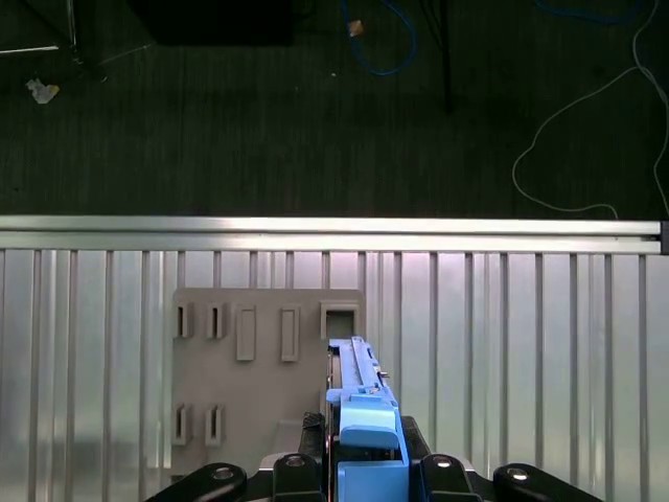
Between point (322, 60) and the grey slotted tray at (251, 366), how far is it? Roughly is fine. Measured in 3D, the distance from the grey slotted tray at (251, 366) to point (322, 60) is 1.1 m.
Point (322, 60) or the grey slotted tray at (251, 366), farther from camera? Between the grey slotted tray at (251, 366) and point (322, 60), the one that lies farther from the camera is point (322, 60).
Guess how far point (84, 190) is from the lens. Roughly is fine. Point (84, 190) has a depth from the camera of 1.3 m.
From where this photo was taken, how far away is point (622, 194)? Roughly is fine. Point (622, 194) lies at roughly 1.3 m from the camera.
Find the depth of point (562, 187). Roughly is fine. By my estimate, point (562, 187) is 1.3 m from the camera.
quick q: point (529, 17) farther from cam than point (258, 325)? Yes
